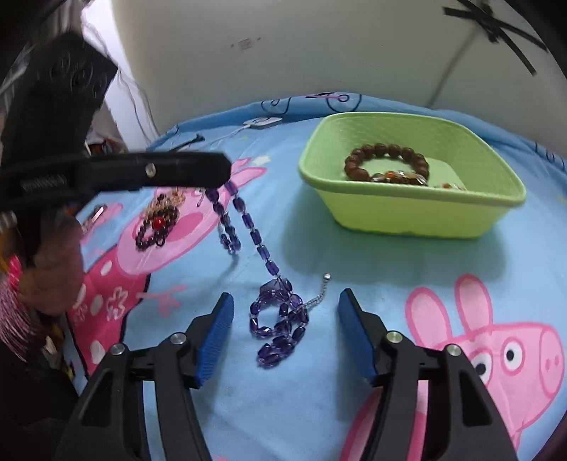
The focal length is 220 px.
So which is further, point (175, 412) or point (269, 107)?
Point (269, 107)
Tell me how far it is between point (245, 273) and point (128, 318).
11.7 cm
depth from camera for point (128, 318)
14.5 cm
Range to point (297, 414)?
8.3 cm
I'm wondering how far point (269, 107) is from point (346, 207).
40.5 cm
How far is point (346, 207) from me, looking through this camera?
13.5 cm
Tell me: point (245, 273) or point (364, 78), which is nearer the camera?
Point (245, 273)
